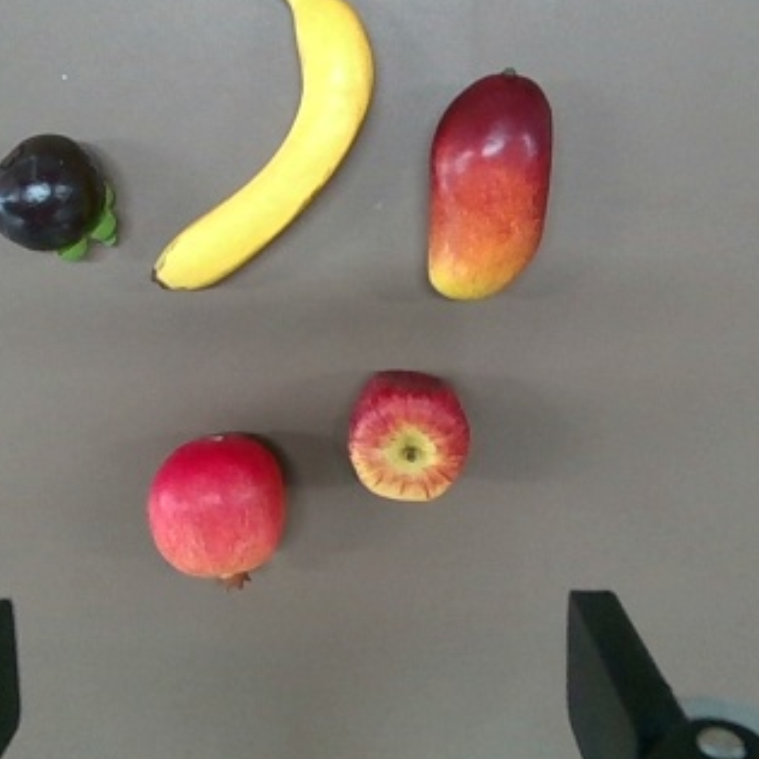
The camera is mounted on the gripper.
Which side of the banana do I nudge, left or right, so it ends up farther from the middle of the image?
right
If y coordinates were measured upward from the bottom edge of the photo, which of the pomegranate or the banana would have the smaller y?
the pomegranate
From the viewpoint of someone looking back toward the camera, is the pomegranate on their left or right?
right
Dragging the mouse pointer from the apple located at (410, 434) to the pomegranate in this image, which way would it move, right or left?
left
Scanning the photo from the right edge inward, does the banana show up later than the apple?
yes
